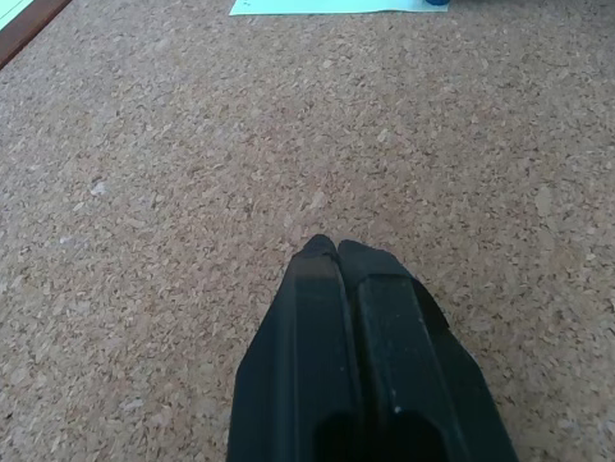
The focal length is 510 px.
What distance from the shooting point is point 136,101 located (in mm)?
156

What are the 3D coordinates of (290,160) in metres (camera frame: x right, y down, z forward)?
(-0.004, -0.018, 0.129)

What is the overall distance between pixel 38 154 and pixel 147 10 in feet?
0.25

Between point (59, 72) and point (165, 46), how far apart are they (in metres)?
0.04

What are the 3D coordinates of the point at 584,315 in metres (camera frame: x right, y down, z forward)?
(0.051, 0.016, 0.093)

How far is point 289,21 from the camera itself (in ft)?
0.55

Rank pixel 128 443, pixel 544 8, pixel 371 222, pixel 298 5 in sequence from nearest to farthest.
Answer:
pixel 128 443
pixel 371 222
pixel 544 8
pixel 298 5

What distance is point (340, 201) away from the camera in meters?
0.12

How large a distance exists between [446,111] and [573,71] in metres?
0.04

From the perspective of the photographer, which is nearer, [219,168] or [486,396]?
[486,396]

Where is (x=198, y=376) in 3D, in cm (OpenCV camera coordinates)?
(-2.1, 2.9, 9.9)

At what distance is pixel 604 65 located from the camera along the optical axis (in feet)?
0.42

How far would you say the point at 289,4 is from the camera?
174 millimetres

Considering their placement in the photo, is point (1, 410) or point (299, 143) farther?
point (299, 143)

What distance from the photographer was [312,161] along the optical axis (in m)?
0.13

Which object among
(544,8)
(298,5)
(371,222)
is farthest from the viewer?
(298,5)

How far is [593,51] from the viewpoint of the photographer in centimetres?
13.3

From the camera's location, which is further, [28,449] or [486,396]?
[28,449]

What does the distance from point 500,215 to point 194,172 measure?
76mm

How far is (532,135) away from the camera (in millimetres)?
120

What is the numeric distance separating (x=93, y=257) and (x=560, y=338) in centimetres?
10.3

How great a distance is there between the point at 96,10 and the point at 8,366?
0.15 m

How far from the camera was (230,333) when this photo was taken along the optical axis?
0.338 ft
